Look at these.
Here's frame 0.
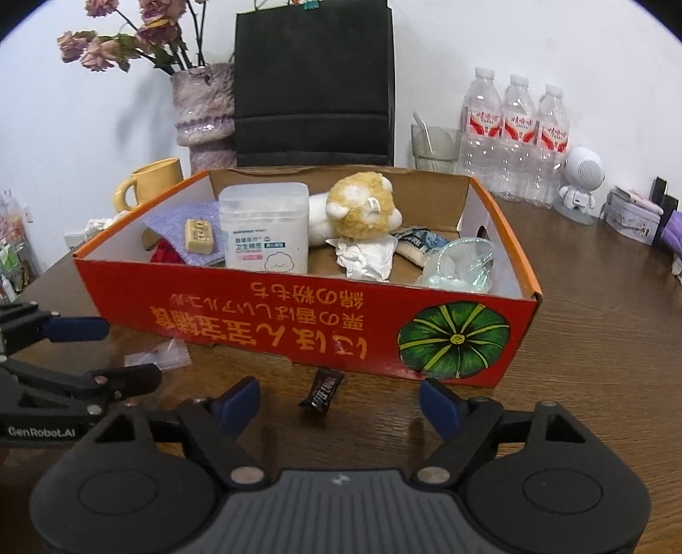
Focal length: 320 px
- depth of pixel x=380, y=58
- approximately 0.335 meters
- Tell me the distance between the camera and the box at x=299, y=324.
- approximately 0.174 meters
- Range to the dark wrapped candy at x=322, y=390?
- approximately 0.175 meters
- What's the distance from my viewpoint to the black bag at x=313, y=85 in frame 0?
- approximately 0.387 meters
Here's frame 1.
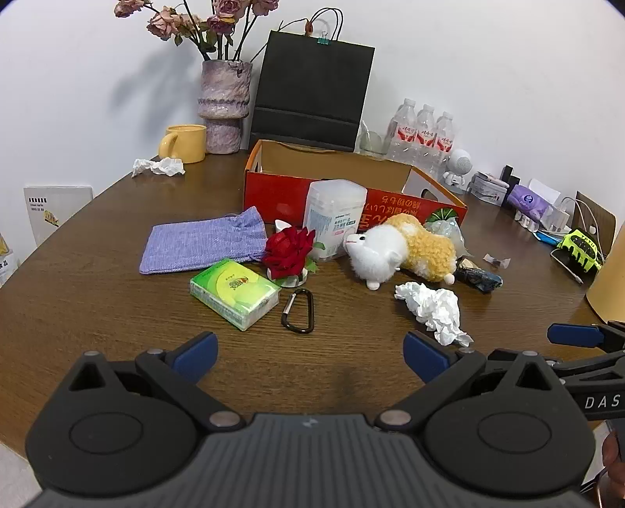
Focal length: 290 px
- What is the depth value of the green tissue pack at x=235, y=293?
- approximately 0.235 meters
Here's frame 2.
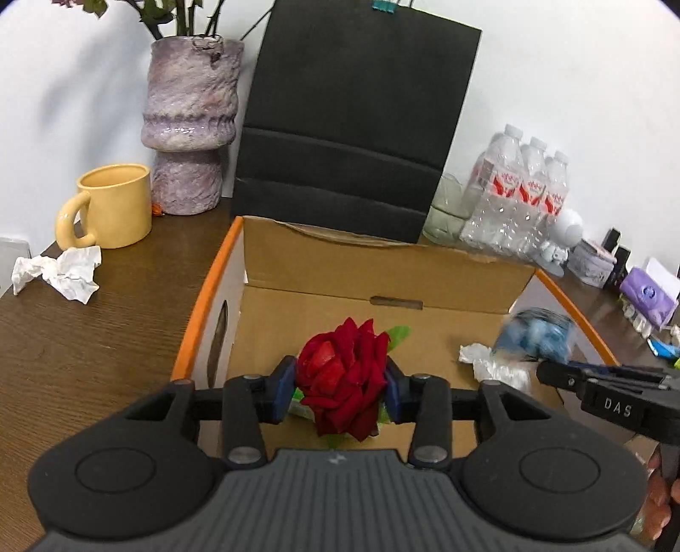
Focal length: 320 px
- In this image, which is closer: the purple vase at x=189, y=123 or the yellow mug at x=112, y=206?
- the yellow mug
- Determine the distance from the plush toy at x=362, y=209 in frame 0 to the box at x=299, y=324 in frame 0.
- approximately 0.108 meters
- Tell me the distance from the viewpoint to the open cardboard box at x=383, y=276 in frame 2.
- approximately 0.307 meters
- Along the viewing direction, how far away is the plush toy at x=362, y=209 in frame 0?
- approximately 0.231 meters
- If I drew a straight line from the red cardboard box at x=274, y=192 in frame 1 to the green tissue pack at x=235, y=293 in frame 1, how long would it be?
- approximately 0.174 meters
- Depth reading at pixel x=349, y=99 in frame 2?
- approximately 0.328 meters
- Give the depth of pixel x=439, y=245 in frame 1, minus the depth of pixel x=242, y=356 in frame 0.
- 0.107 meters
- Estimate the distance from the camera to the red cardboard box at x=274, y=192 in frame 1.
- approximately 0.364 meters
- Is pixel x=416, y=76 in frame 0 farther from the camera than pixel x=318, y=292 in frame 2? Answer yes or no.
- yes
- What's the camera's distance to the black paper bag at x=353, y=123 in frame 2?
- approximately 0.344 meters
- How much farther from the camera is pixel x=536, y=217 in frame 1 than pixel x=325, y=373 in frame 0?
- 0.440 meters
